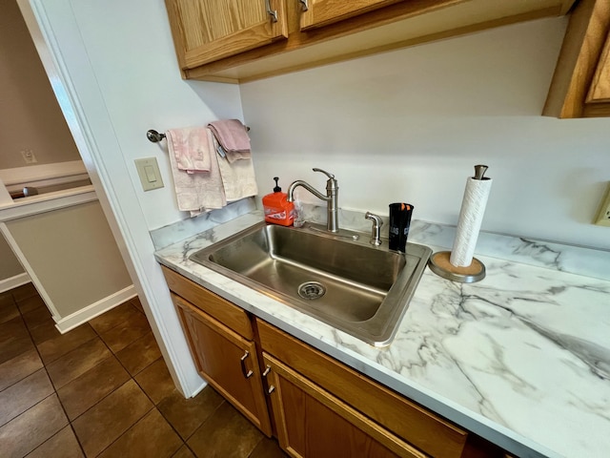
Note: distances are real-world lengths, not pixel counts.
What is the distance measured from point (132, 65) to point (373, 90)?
896mm

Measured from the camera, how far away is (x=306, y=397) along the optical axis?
2.41ft

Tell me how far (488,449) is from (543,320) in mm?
346

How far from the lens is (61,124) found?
261 centimetres

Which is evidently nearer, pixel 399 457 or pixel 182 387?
pixel 399 457

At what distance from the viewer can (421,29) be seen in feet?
2.29

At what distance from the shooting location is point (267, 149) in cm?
130

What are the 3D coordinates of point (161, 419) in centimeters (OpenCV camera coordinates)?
(-74, 99, 126)

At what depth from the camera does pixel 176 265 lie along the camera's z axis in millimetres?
951

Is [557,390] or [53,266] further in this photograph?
[53,266]

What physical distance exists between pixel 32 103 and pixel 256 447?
3578 millimetres

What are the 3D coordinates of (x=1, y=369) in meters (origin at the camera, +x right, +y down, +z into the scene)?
(-1.96, 0.91, 1.57)

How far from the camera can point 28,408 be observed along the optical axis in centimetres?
134

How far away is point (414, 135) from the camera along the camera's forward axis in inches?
34.7

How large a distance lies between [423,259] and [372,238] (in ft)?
0.70

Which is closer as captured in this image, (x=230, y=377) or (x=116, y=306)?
(x=230, y=377)

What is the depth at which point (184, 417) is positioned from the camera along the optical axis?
126 cm

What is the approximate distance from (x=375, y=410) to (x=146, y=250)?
3.34 ft

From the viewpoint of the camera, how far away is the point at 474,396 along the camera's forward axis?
44cm

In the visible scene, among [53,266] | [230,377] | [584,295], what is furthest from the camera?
[53,266]

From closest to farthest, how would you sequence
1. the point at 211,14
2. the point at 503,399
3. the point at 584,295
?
the point at 503,399
the point at 584,295
the point at 211,14

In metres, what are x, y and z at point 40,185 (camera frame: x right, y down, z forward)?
(-2.70, -0.44, 2.47)

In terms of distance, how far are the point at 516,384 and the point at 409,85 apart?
872 mm
